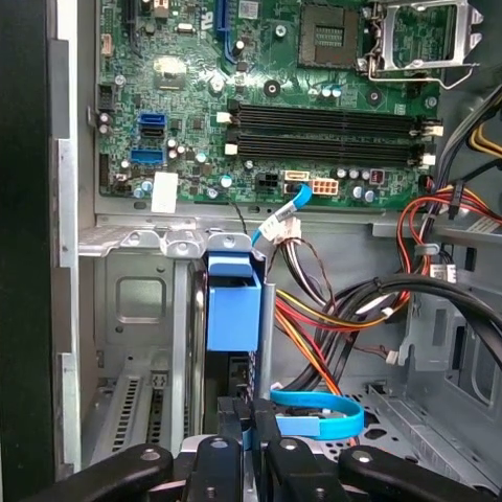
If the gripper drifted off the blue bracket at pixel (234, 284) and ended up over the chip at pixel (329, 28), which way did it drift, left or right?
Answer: right
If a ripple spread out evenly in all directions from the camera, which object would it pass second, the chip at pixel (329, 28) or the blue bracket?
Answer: the chip
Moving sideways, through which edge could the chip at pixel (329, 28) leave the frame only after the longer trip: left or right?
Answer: left
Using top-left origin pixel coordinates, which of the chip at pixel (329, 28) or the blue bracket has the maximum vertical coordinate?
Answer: the blue bracket
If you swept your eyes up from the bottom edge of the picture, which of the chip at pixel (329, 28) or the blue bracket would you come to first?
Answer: the blue bracket
